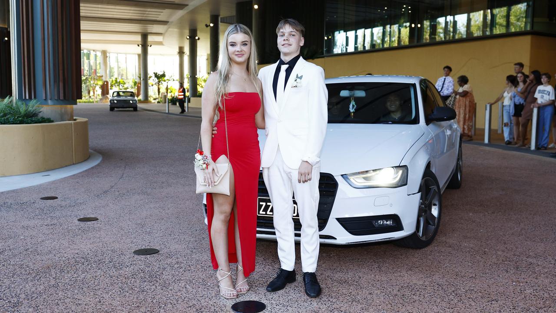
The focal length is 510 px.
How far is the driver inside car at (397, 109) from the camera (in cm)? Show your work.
Edge pixels: (381, 117), (411, 117)
Real size ≈ 30.7 cm
Apparent size = 411 − 381 = 30 px
Depth = focal length × real size / apparent size = 510 × 30.7 / 30 = 521.9 cm
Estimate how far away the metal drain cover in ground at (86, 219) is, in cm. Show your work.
Edge pixels: (77, 219), (98, 219)
Real size ≈ 22.8 cm
Apparent size = 98 − 77 = 21 px
Depth = focal length × real size / apparent size = 510 × 22.8 / 21 = 553.7 cm
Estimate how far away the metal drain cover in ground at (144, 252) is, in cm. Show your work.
Edge pixels: (133, 253), (159, 250)
Real size ≈ 22.9 cm
Apparent size = √((159 − 133)² + (253 − 250)²) = 26 px
Depth = focal length × real size / apparent size = 510 × 22.9 / 26 = 449.2 cm
